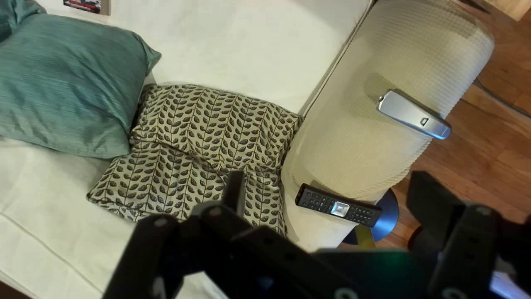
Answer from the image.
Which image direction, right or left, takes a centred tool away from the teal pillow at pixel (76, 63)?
Right.
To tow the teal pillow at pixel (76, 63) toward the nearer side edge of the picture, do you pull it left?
Yes.
